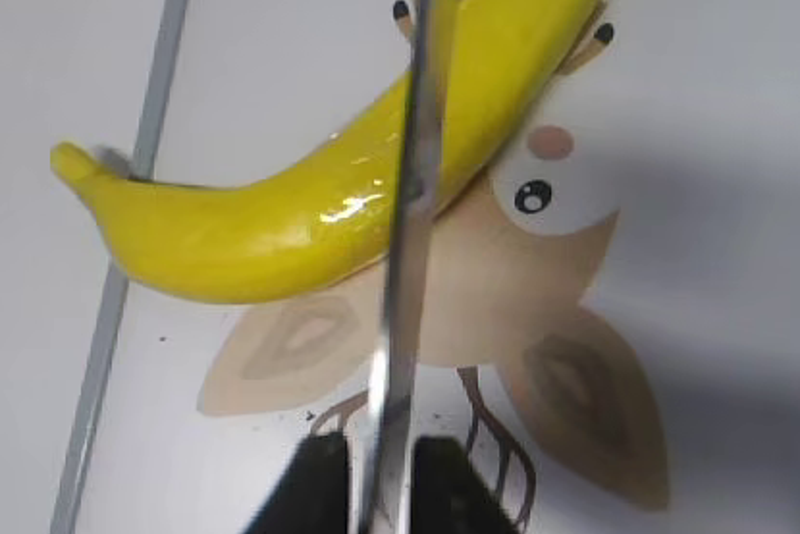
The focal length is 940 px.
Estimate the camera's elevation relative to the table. 28.1 cm
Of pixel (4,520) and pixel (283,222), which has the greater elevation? pixel (283,222)
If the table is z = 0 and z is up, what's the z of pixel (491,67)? 3.5 cm
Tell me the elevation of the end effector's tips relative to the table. 16.0 cm
